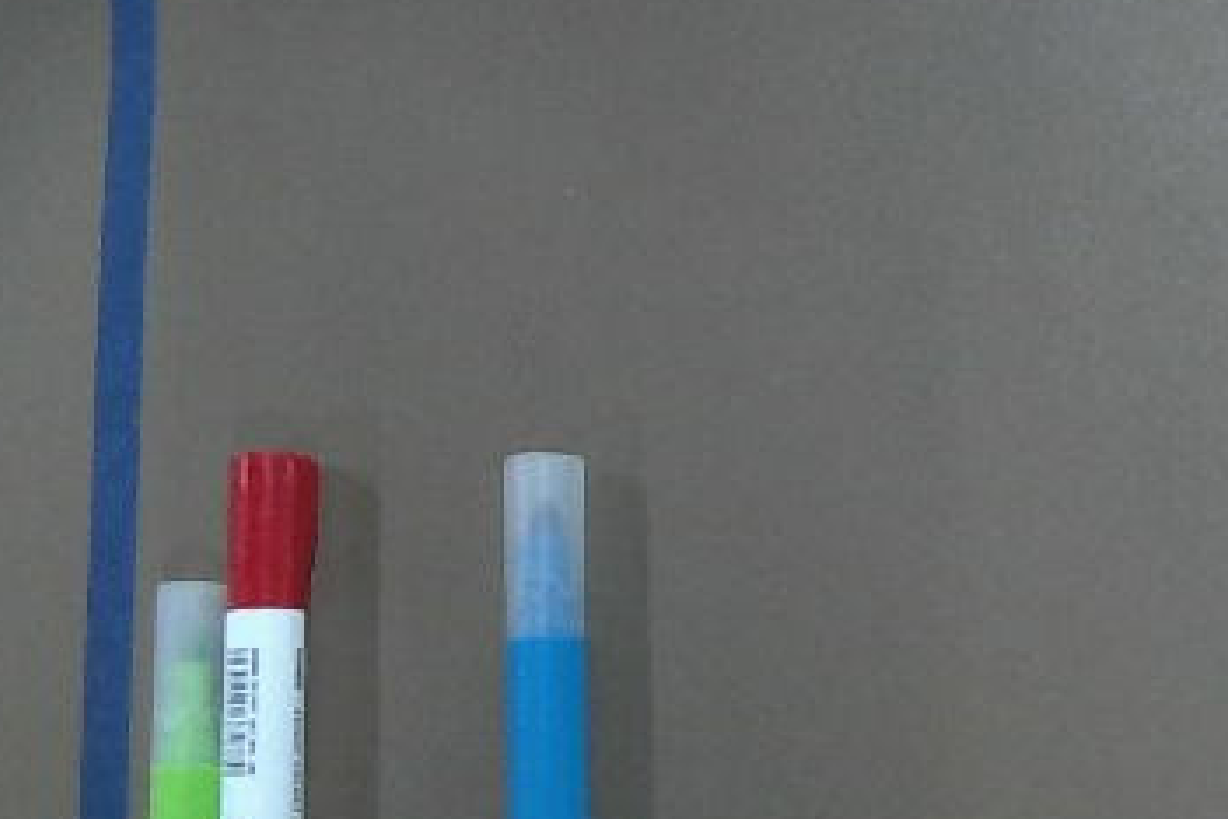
- Which side edge of the image is the red cap seen at [274, 481] close to, left or right?
Options: right | left
- left
- Looking at a transparency of this image from its reverse side, is the red cap seen at [274, 481] to the left or right?
Options: left | right
- right
